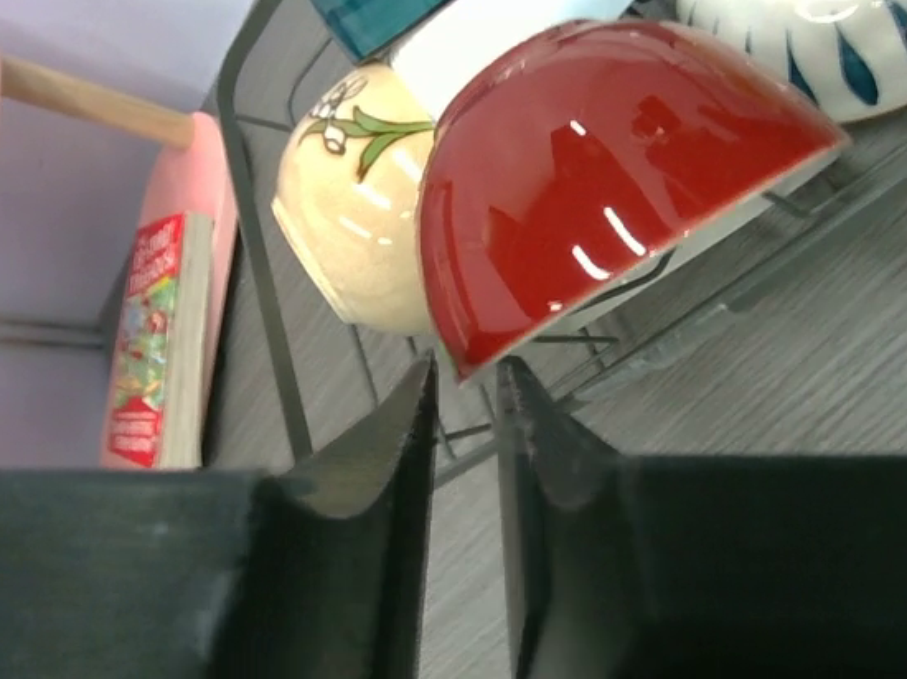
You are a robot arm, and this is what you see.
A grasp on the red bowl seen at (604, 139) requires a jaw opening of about 84 mm.
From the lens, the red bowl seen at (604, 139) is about 130 mm away.
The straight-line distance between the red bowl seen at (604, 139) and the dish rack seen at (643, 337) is 159 mm.
